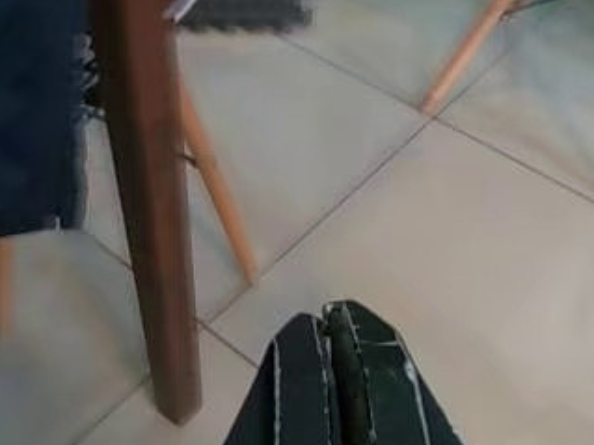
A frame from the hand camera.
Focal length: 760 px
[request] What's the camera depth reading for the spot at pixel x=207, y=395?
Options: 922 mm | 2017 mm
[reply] 922 mm
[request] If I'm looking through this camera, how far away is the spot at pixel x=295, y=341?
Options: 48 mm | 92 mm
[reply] 92 mm
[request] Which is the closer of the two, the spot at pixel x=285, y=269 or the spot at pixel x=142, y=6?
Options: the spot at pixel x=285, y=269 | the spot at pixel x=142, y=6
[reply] the spot at pixel x=142, y=6
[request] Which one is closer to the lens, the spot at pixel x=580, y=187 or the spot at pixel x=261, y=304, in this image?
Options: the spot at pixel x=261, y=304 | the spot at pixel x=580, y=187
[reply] the spot at pixel x=261, y=304
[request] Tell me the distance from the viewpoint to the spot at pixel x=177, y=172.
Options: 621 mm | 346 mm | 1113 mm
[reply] 621 mm
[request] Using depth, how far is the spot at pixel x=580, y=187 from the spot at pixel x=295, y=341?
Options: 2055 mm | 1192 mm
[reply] 1192 mm
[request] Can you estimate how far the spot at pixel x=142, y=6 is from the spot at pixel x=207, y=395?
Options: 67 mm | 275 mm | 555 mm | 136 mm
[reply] 555 mm
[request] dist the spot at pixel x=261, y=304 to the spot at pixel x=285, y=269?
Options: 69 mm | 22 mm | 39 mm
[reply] 69 mm
